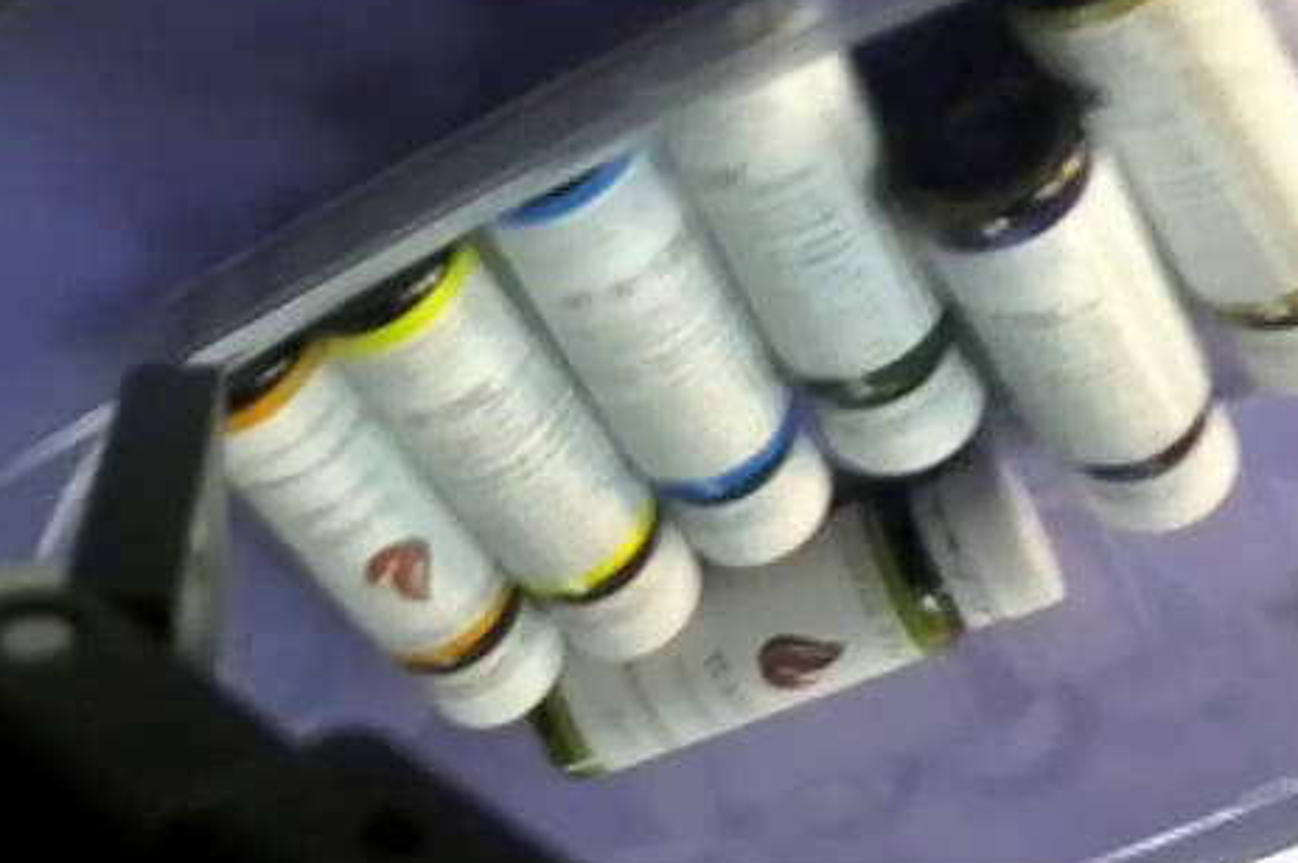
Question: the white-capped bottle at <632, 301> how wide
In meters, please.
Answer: Probably around 0.023 m.

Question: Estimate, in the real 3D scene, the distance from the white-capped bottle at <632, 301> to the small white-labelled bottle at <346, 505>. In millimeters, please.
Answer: Around 51 mm, point to point.

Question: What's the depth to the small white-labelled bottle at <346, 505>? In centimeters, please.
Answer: Somewhere near 27.5 cm.

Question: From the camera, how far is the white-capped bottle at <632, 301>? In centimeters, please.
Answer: Approximately 25.1 cm.

